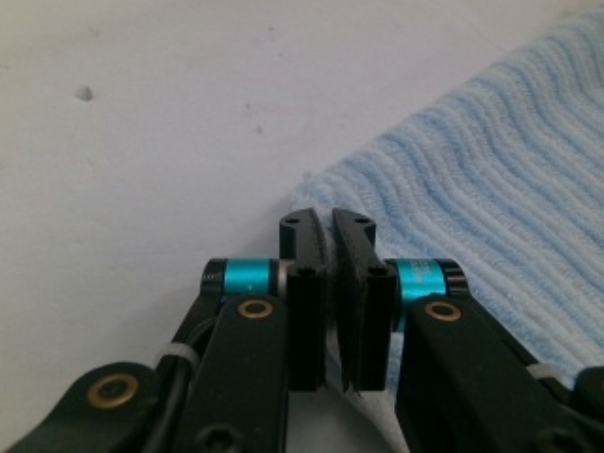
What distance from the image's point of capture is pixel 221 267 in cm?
8.2

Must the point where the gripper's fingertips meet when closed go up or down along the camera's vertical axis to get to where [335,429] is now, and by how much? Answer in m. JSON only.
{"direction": "down", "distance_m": 0.038}

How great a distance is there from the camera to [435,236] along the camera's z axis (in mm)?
122

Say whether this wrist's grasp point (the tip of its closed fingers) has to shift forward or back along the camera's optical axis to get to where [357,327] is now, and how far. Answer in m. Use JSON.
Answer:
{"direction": "back", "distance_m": 0.036}

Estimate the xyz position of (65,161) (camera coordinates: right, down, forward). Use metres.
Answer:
(-0.071, -0.019, 0.119)

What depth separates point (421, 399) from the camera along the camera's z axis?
0.226 ft

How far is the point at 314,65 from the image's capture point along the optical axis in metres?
0.172

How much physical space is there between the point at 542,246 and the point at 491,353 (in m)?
0.085

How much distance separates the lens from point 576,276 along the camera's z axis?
12.6cm

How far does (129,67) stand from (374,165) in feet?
0.314

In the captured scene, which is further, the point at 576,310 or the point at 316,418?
the point at 576,310

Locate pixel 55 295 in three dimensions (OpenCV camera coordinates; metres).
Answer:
(-0.061, 0.017, 0.098)

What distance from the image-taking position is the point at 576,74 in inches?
7.62

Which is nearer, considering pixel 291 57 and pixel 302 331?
pixel 302 331

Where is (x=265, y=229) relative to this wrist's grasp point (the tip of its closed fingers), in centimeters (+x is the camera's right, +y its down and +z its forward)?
(-1.5, -0.7, 0.9)

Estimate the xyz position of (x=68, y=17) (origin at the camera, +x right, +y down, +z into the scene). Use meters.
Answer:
(-0.090, -0.080, 0.152)

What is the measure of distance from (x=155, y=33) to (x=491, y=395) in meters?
0.166

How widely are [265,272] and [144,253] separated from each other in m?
0.045

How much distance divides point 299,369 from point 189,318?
0.023 meters

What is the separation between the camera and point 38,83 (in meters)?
0.132

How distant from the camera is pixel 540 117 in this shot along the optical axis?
0.591ft

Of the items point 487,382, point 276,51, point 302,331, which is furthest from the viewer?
point 276,51

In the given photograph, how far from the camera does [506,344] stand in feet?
0.231

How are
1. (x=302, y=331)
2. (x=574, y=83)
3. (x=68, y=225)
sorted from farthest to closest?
(x=574, y=83), (x=68, y=225), (x=302, y=331)

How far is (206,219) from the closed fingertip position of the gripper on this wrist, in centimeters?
3.4

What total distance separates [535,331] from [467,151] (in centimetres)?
7.2

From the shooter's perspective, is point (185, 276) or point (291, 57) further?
point (291, 57)
